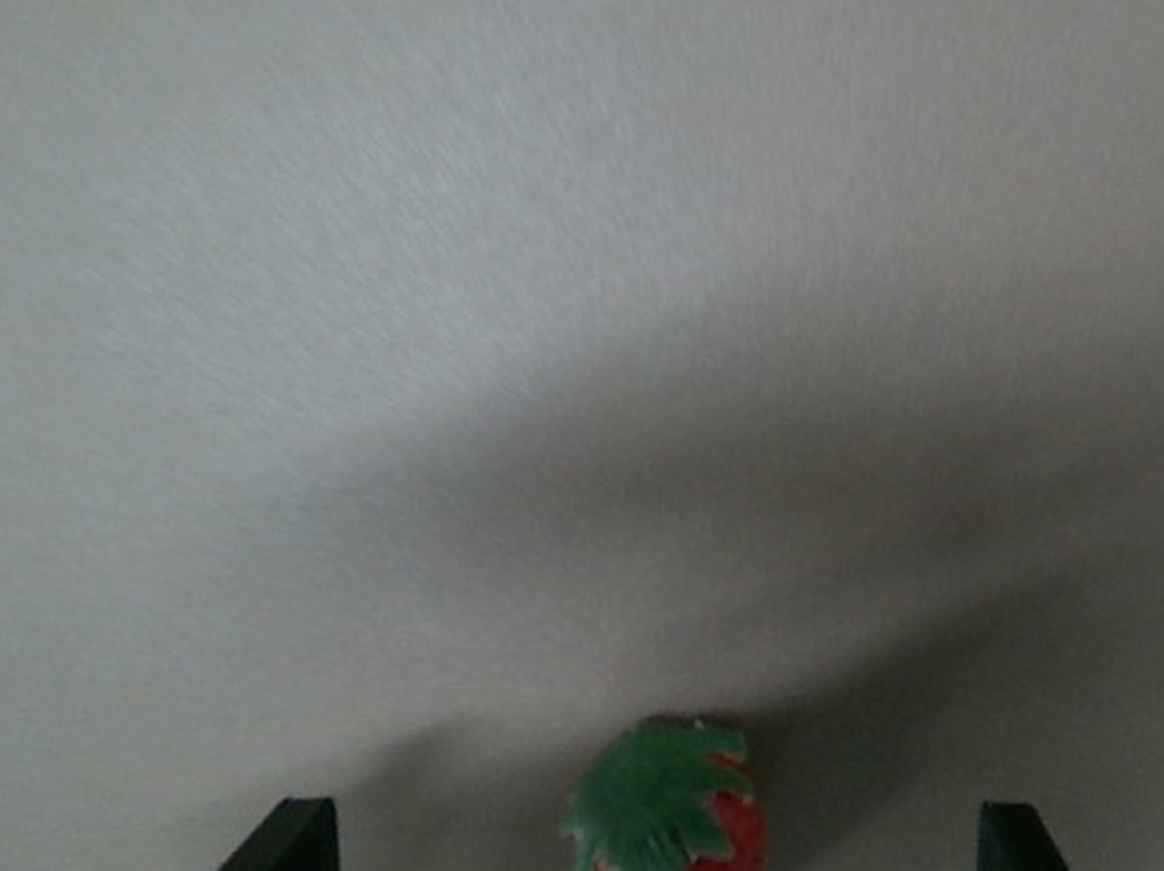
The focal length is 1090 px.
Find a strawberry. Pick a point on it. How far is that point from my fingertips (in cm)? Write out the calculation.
Where the fingertips would meet: at (661, 825), depth ≈ 16.4 cm
Strawberry: at (668, 822), depth ≈ 16.5 cm
Forward = object depth - fingertip depth = 16.5 - 16.4 = 0.1 cm
Right of the fingertips ≈ 0.1 cm
Down from the fingertips ≈ 0.0 cm
Distance = √(forward² + right² + down²) = √(0.1² + 0.1² + 0.0²) = 0.1 cm
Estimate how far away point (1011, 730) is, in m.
0.187
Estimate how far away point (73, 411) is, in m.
0.173
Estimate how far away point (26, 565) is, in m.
0.173
